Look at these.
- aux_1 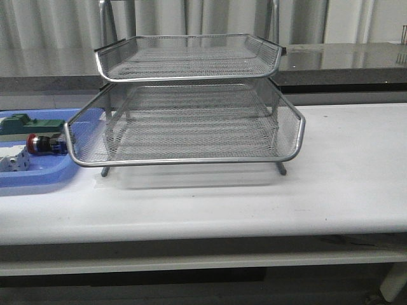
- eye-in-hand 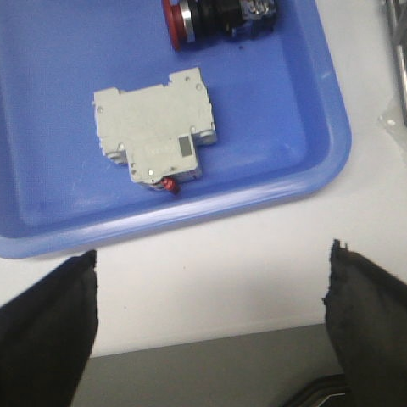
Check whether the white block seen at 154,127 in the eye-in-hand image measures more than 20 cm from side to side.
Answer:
no
